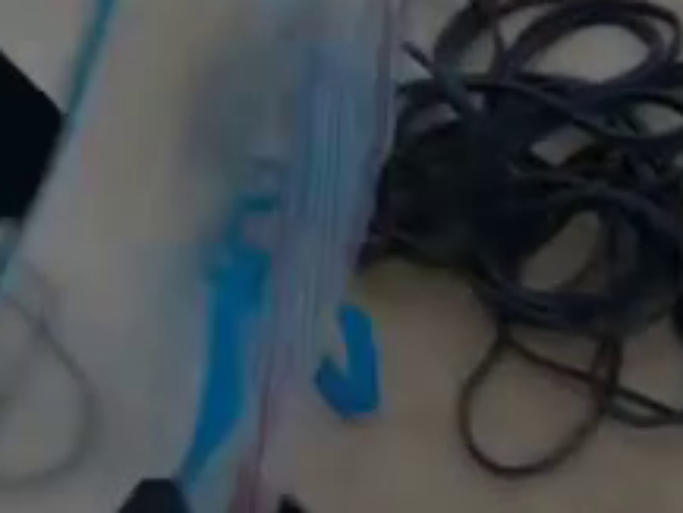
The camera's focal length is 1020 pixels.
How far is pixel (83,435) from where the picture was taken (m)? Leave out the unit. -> 0.257
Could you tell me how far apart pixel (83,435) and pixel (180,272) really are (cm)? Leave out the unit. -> 5.1
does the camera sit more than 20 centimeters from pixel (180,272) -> yes
